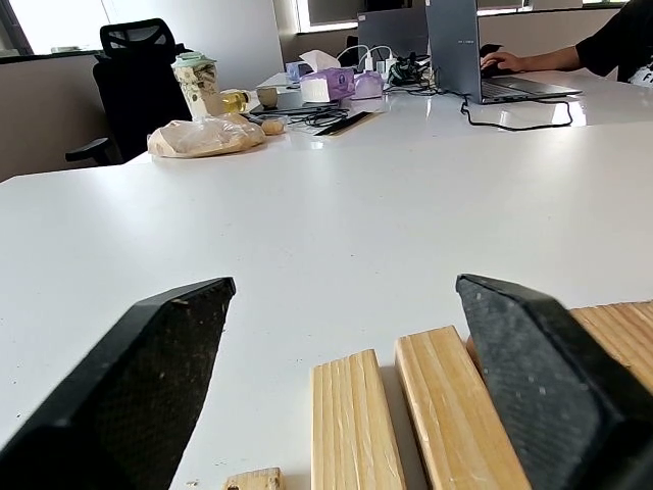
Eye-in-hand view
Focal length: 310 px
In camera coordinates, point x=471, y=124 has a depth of 58.4 cm.
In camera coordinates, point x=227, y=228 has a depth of 34.0 cm.
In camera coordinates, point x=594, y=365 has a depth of 5.3 cm.
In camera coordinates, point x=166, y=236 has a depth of 33.4 cm.
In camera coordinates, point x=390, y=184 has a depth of 40.2 cm.
